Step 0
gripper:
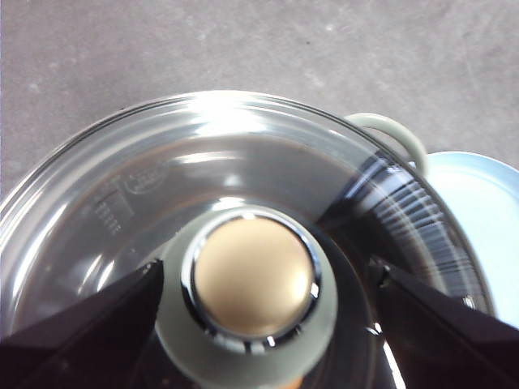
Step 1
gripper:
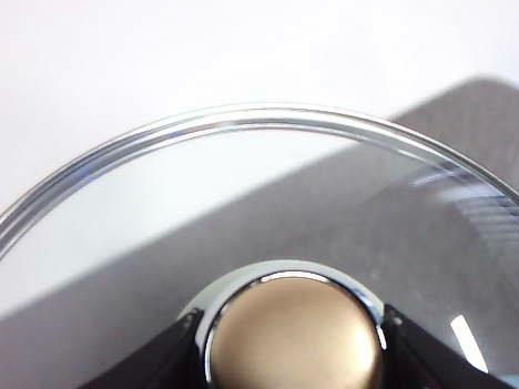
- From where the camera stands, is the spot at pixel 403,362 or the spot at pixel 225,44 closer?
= spot at pixel 403,362
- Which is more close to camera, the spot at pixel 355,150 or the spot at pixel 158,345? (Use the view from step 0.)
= spot at pixel 158,345
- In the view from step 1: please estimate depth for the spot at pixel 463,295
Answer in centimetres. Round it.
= 66
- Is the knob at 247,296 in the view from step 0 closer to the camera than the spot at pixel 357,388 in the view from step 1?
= no
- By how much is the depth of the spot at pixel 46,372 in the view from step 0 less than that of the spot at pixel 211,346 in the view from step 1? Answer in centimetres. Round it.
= 3
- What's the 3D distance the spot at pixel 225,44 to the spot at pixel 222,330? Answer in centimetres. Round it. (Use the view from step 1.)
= 65
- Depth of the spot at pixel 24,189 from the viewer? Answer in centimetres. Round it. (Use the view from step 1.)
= 66
